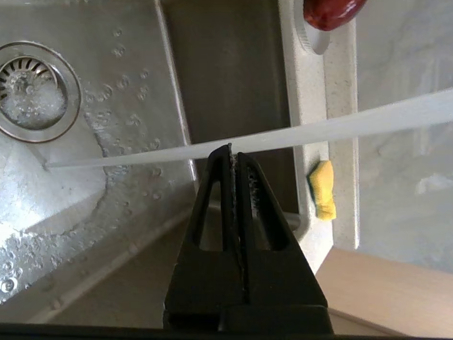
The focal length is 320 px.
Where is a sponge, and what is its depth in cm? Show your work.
Pixel: (321, 176)
Edges: (320, 161), (323, 219)
Size in pixels = √((323 − 320)² + (219 − 161)²) = 58 px
Real size ≈ 9.7 cm
Distance from the camera = focal length × real size / size in pixels = 320 × 9.7 / 58 = 53.5 cm
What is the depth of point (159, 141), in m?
0.568
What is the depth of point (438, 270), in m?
0.530
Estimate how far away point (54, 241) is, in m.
0.434
